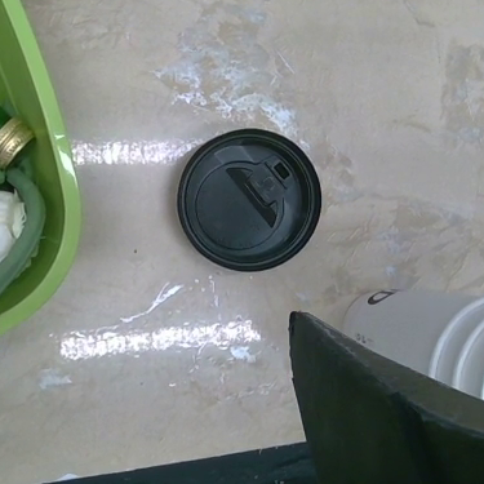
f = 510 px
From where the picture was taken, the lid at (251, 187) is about 13 in away.
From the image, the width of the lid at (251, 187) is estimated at 4 in.
